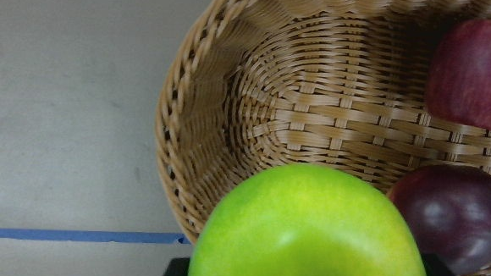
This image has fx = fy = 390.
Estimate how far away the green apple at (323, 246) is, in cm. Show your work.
Actual size ≈ 7.7 cm
Edge pixels: (195, 246), (416, 246)
Size in the image = 416 - 195 = 221 px
Distance from the camera = focal length · actual size / size in the image = 390 · 7.7 / 221 = 13.6 cm
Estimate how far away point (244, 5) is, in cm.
22.6
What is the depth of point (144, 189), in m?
0.324
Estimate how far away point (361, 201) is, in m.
0.138
